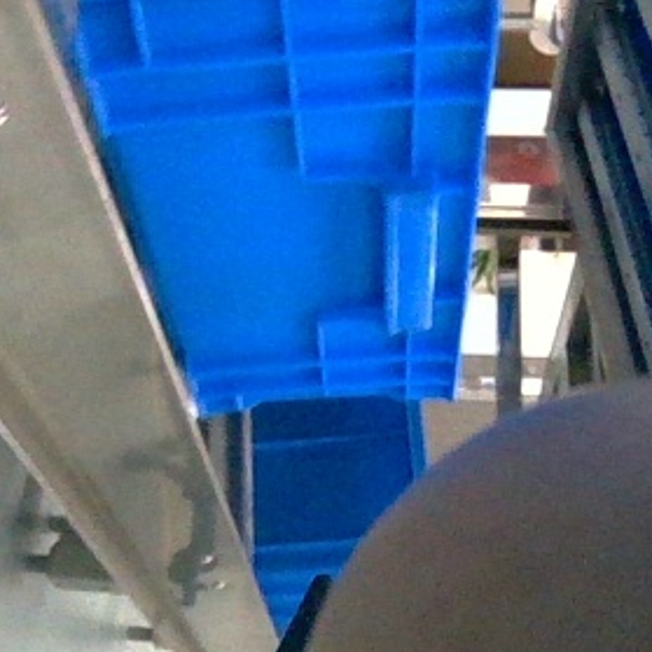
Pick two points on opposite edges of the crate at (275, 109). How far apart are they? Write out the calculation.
Real span ≈ 15.1 cm
Edge pixels: (94, 109), (484, 109)
Apparent span = 484 - 94 = 390 px
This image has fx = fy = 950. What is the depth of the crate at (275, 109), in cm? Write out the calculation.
Distance = focal length * real span / apparent span = 950 * 15.1 / 390 = 36.8 cm
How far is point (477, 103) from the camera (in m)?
0.362
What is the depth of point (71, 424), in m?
0.434
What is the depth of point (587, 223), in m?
1.317
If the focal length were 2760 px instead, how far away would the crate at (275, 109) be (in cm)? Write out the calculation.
Distance = focal length * real span / apparent span = 2760 * 15.1 / 390 = 106.9 cm
